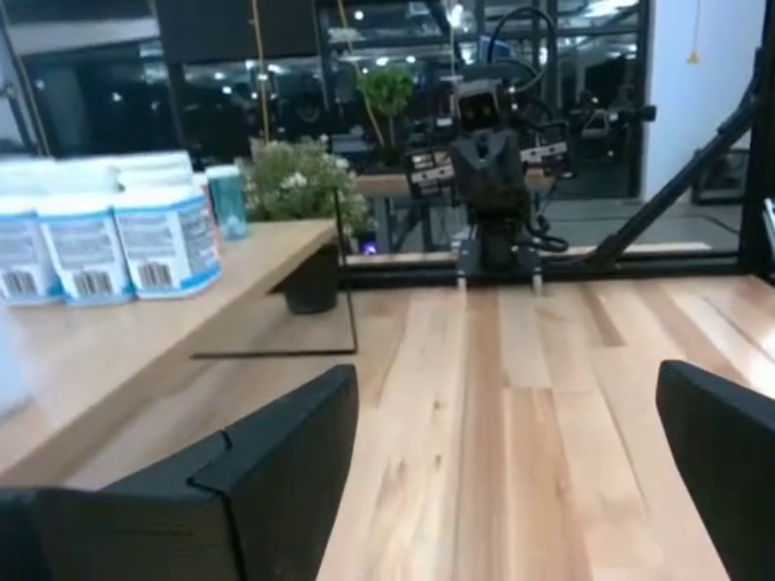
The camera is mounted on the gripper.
1. how far ahead of the gripper tips is the white bottle seen at (165, 223) along its axis
Estimated 7.7 in.
2. Relative to where the hand is now, is the white bottle seen at (165, 223) left or right?
My answer: left.
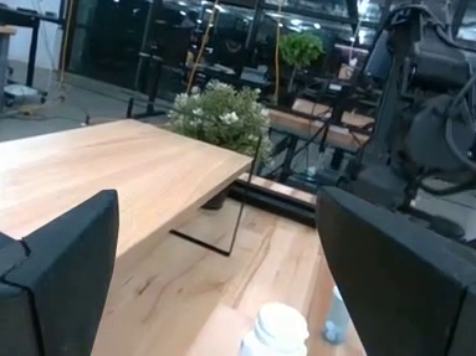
3. how far ahead of the gripper tips is the small bottle seen at (332, 338) along its axis
Estimated 9.4 in.
4. Relative to where the hand is now, is the white bottle seen at (277, 338) left or right?
My answer: right.
